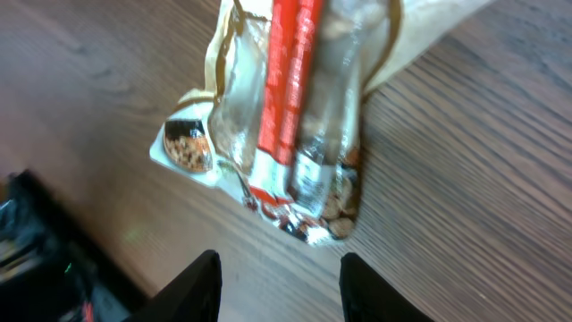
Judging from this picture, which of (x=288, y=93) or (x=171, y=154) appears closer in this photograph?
(x=288, y=93)

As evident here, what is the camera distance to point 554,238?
152 millimetres

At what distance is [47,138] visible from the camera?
0.334m

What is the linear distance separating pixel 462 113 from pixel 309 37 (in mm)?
92

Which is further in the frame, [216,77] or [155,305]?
[216,77]

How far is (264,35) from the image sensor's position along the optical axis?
16.3cm

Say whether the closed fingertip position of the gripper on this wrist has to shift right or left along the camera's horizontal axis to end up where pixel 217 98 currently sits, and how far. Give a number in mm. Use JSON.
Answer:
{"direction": "left", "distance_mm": 44}

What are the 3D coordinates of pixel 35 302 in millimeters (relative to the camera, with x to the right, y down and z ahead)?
(-261, 150, 302)

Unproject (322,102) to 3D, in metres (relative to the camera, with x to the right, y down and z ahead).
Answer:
(0.021, -0.031, 0.156)

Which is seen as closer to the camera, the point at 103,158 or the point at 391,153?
the point at 391,153

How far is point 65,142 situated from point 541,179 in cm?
41.6

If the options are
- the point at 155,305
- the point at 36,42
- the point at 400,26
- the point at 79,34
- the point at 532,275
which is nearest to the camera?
the point at 155,305

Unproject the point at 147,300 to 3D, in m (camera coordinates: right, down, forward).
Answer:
(-0.153, 0.158, 0.324)

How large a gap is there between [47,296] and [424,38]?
420 mm

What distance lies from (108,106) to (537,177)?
330mm

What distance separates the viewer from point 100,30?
0.256 m

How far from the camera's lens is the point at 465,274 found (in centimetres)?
17.5

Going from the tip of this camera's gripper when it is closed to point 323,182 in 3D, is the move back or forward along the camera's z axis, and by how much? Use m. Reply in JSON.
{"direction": "forward", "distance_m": 0.076}

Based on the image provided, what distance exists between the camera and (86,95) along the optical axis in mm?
286

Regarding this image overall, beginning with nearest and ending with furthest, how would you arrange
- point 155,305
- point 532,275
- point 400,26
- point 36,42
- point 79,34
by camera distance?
point 155,305
point 400,26
point 532,275
point 79,34
point 36,42

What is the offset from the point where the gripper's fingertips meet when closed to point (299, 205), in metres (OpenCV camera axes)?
(0.010, -0.006, 0.086)

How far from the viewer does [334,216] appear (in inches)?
7.20

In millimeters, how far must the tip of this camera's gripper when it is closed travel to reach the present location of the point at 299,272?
143

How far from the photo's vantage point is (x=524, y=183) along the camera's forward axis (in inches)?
5.97

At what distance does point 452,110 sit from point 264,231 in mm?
156

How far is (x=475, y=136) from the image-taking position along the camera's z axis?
15.6cm
